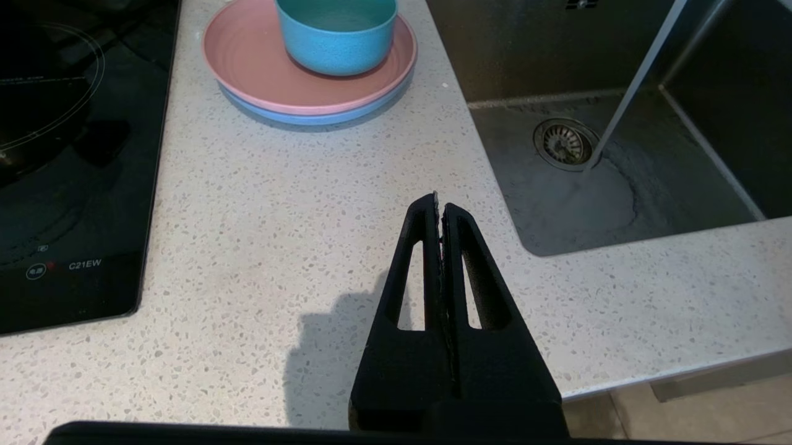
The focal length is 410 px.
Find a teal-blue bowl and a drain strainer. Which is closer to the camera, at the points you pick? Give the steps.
Teal-blue bowl: pixel (353, 42), depth ≈ 33.0 cm
Drain strainer: pixel (565, 139), depth ≈ 65.8 cm
Comparison: 33.0 < 65.8
Answer: teal-blue bowl
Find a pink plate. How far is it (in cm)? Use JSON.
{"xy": [254, 68], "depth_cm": 35.9}
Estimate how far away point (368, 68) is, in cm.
36.1
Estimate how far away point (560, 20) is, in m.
0.597
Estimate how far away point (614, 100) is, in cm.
71.5
